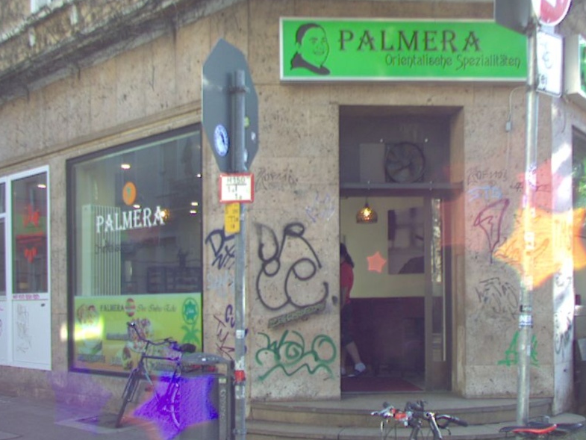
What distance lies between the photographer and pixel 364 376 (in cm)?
915

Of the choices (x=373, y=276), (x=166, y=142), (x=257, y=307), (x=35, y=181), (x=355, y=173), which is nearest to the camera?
(x=257, y=307)

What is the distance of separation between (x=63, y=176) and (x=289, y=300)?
422cm

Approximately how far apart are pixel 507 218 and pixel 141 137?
4.22 metres

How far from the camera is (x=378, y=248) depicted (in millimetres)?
12165

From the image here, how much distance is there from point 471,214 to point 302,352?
2184 millimetres

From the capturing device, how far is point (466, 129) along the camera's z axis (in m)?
7.72

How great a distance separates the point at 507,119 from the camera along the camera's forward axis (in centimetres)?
776

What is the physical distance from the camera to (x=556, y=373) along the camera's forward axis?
7497 mm

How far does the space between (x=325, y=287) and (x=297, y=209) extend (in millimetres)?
805

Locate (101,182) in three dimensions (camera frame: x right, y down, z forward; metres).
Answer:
(-2.66, -0.49, 10.33)

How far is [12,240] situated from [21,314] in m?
1.12

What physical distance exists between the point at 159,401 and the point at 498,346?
3.57 m

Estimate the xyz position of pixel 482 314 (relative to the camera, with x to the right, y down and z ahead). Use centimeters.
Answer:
(190, 93, 749)

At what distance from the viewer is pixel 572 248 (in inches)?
317

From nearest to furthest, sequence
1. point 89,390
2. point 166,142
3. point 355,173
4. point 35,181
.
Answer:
point 355,173, point 166,142, point 89,390, point 35,181

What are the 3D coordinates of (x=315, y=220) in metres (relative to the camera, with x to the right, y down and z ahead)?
(0.22, 0.01, 7.46)

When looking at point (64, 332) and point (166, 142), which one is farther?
point (64, 332)

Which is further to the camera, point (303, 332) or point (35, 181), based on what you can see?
point (35, 181)

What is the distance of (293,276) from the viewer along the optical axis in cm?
737

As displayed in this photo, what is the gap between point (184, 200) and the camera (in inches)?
515

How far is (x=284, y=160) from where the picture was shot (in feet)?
24.6

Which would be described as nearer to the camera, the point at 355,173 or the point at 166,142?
the point at 355,173
